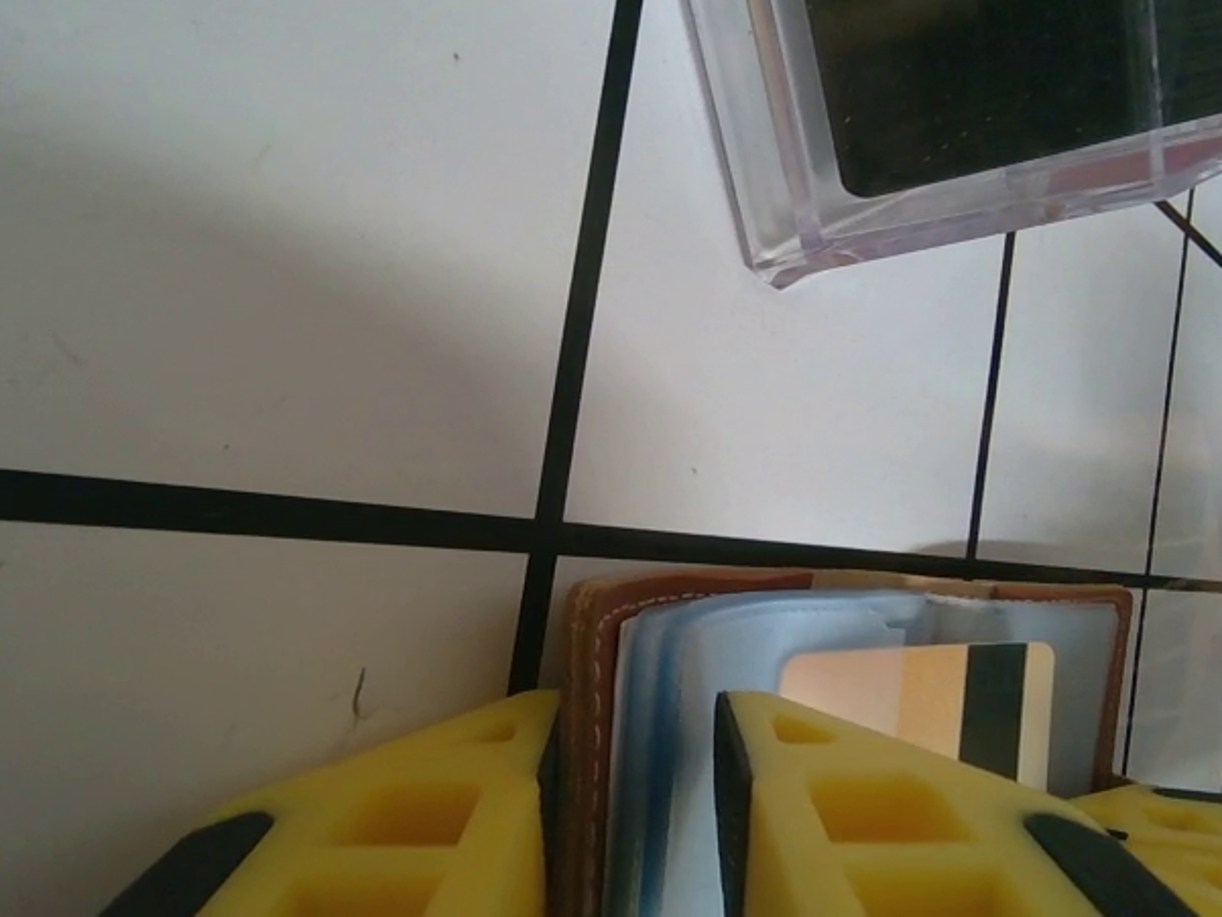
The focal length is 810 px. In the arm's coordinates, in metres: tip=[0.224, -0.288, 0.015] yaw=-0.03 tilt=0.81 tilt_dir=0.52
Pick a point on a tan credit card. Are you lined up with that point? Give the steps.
Tan credit card: at (974, 704)
Spot straight below the gripper: (646, 726)
Gap right in the image ~ 0.067 m
Gap up in the image ~ -0.015 m (measured parallel to the ground, though from here the point appears above the landing spot)
Image right, in the arm's axes = (cos(yaw), sin(yaw)) = (cos(-0.03), sin(-0.03)) = (1.000, -0.030)
Image up, in the arm's axes = (-sin(yaw), cos(yaw)) = (0.030, 1.000)
Move = gap right * image right + gap up * image up = 0.067 * (1.000, -0.030) + (-0.015) * (0.030, 1.000) = (0.067, -0.017) m
Goal = tip + move = (0.224, -0.288) + (0.067, -0.017) = (0.291, -0.305) m
Distance to move = sqrt(0.067**2 + (-0.017)**2) = 0.069 m
Lined up (within 0.02 m)? 0.069 >= 0.02, so no
